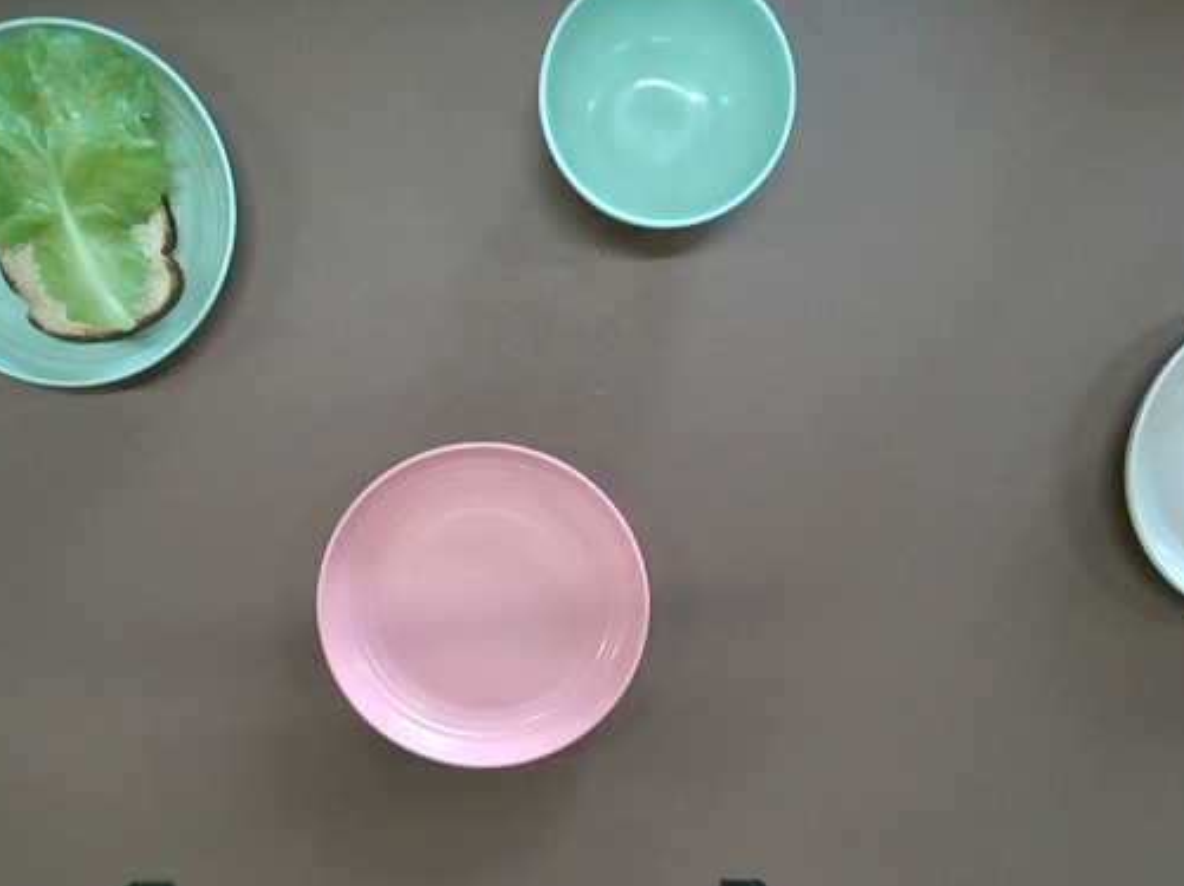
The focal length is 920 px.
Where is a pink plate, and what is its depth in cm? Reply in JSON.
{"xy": [483, 587], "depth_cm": 56.8}
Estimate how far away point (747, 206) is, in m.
0.536
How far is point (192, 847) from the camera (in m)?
0.594
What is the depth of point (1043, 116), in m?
0.527
